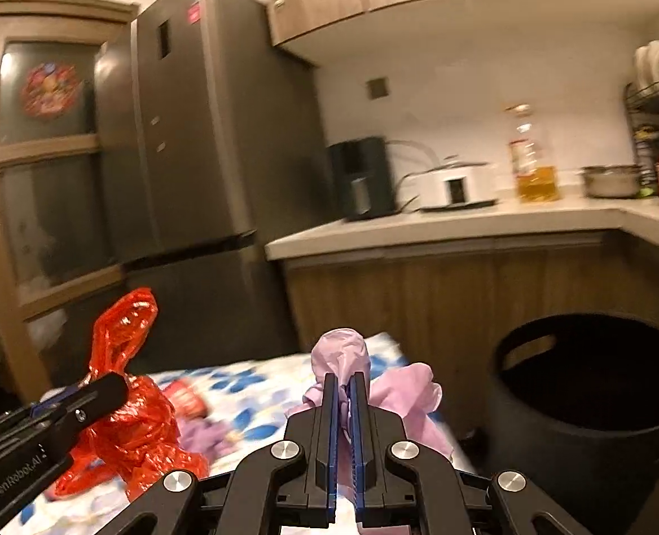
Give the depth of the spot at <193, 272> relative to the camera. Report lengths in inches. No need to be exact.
40 inches
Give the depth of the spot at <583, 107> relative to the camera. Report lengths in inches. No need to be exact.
37 inches
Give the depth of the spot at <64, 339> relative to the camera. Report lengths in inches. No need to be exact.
41 inches
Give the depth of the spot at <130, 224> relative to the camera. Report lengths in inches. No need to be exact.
44 inches
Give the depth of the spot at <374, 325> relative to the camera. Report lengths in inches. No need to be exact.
37 inches
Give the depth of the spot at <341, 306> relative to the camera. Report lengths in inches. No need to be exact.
39 inches
